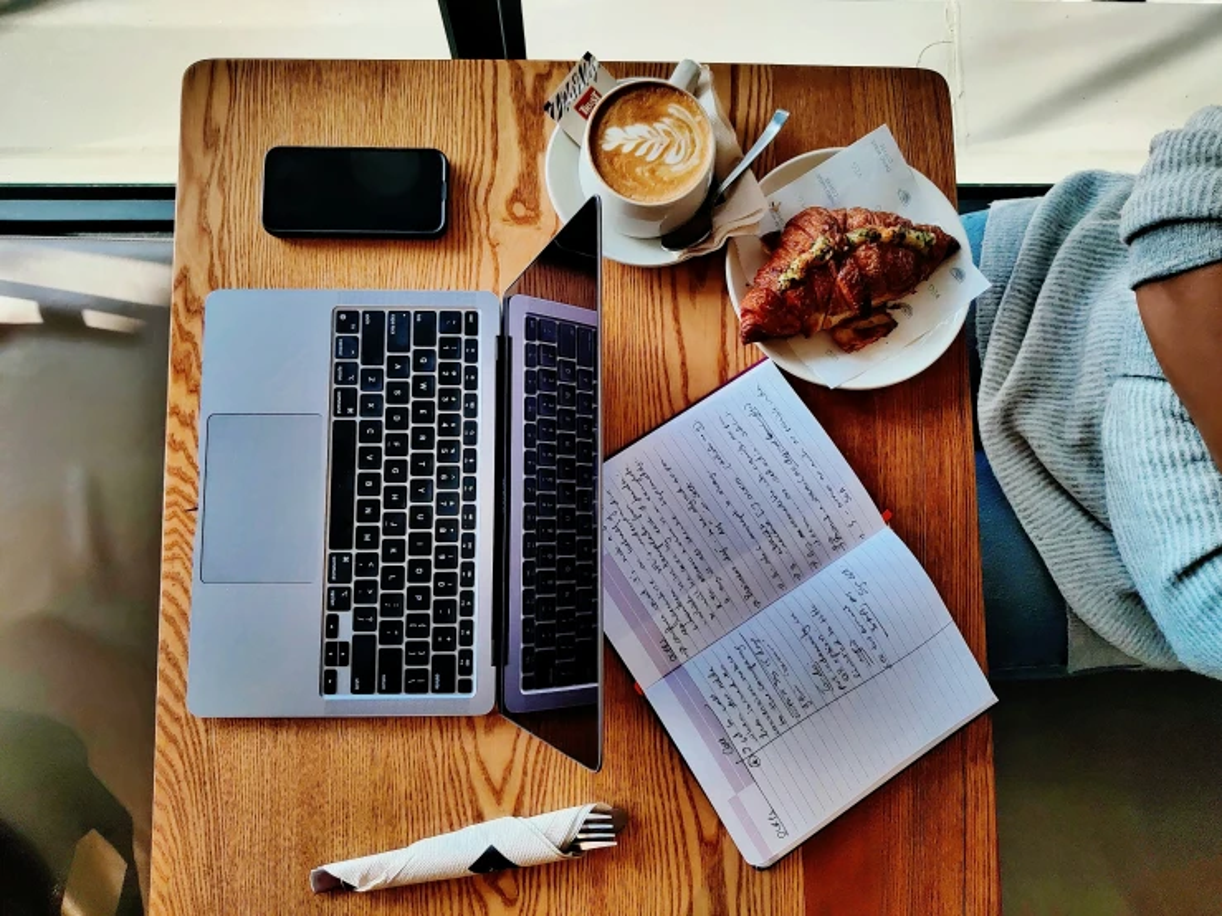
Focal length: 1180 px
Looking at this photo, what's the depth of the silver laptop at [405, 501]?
It's 80.4 cm away.
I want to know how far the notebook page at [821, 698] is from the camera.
81.1 cm from the camera.
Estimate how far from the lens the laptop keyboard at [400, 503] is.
80.4 cm from the camera.
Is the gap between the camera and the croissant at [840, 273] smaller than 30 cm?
No
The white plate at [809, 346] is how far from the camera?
Roughly 82.3 cm.
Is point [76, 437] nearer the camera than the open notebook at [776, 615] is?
No
